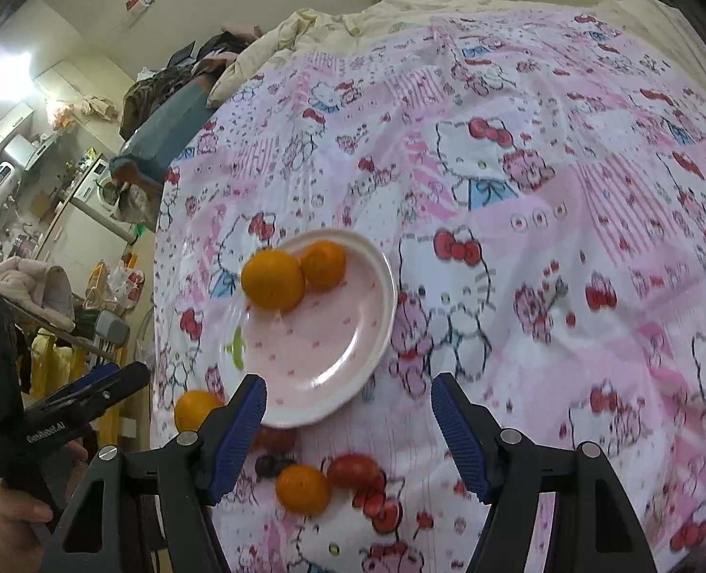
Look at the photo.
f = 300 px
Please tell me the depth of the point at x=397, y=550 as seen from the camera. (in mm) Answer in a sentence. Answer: Relative to the camera, the point at x=397, y=550 sits at a depth of 136 mm.
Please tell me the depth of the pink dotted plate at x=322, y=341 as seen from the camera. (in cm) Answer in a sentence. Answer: The pink dotted plate at x=322, y=341 is at a depth of 26.9 cm.
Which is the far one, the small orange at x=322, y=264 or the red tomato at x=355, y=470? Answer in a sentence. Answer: Looking at the small orange at x=322, y=264 and the red tomato at x=355, y=470, the one further back is the small orange.
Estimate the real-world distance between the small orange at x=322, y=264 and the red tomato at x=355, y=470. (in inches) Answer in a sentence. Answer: The segment joining the small orange at x=322, y=264 and the red tomato at x=355, y=470 has a length of 7.0 in.
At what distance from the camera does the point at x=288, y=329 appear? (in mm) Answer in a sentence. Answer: From the viewpoint of this photo, the point at x=288, y=329 is 293 mm away.
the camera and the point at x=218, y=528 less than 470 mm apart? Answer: Yes
